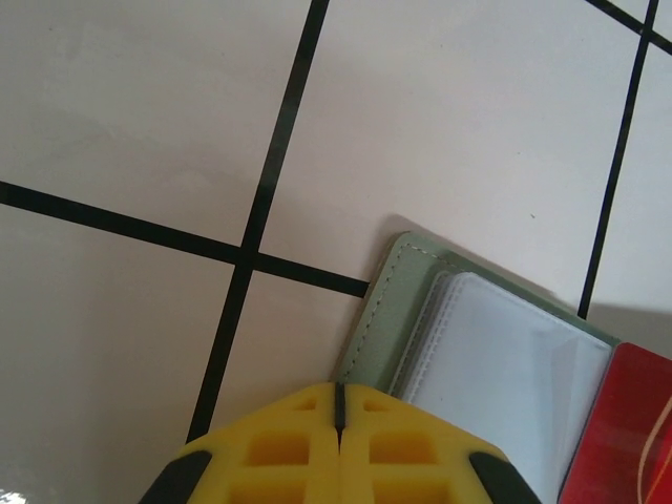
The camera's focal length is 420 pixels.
<question>I'm trying to aim at the red credit card — tell me the sideways and up/down shift.</question>
<answer>right by 7.7cm, down by 2.8cm</answer>
<question>How far forward of the tool tip is the red credit card, along the tool axis?</question>
<answer>0.6cm</answer>
